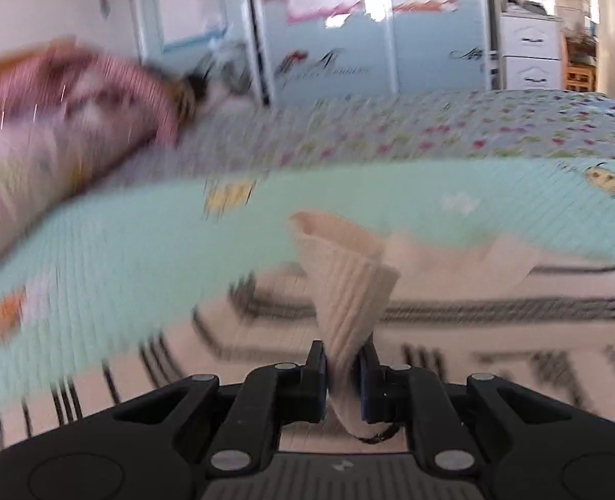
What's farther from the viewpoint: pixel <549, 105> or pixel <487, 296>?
Pixel <549, 105>.
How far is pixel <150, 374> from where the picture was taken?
About 26.8 centimeters.
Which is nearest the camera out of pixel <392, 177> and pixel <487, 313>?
Pixel <487, 313>.
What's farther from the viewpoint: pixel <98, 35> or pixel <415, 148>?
Pixel <98, 35>.
